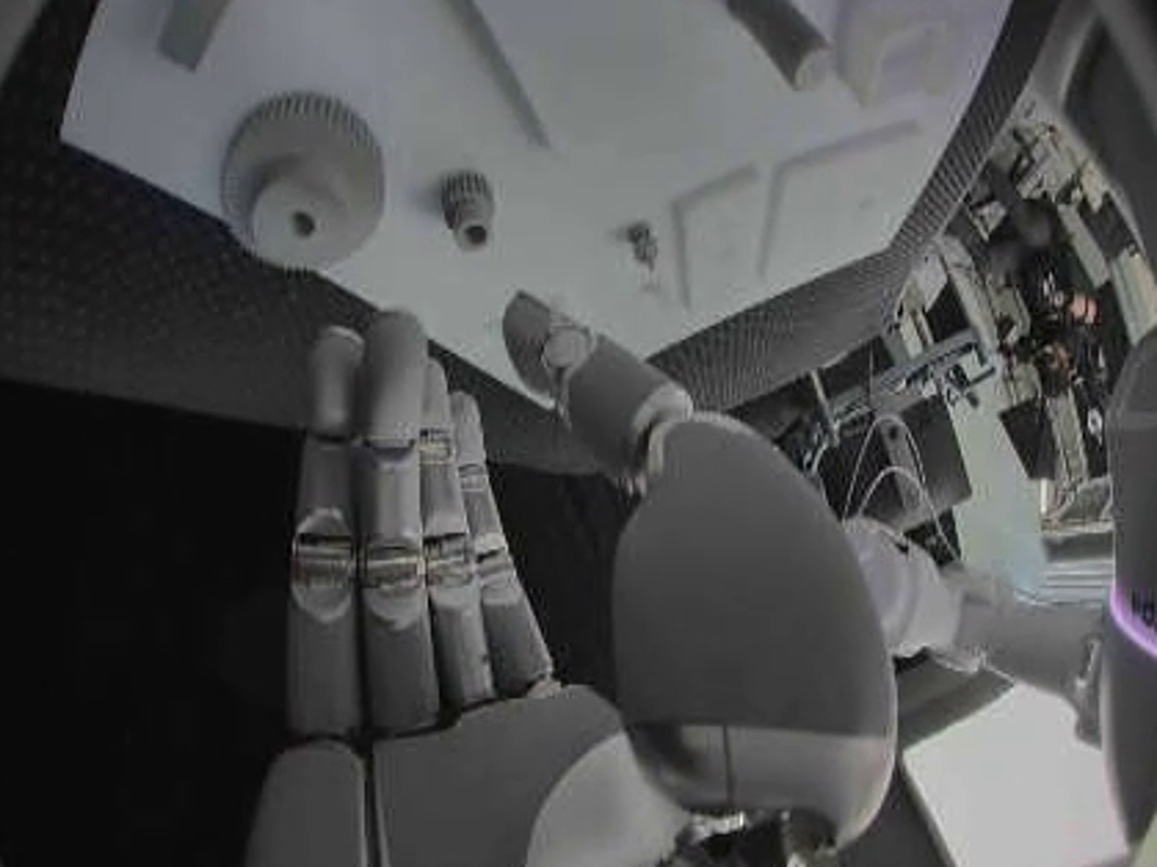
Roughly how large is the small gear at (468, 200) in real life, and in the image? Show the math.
True size ≈ 2.8 cm
Endpoints: (468, 172), (468, 249)
Apparent size = 249 - 172 = 77 px
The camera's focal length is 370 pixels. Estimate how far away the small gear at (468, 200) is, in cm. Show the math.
Distance from the camera = focal length * true size / apparent size = 370 * 2.8 / 77 = 13.5 cm
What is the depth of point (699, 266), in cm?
22.4
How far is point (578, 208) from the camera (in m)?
0.17
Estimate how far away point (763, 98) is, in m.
0.12
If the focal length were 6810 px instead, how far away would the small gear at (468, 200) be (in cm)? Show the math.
Distance from the camera = focal length * true size / apparent size = 6810 * 2.8 / 77 = 247.6 cm
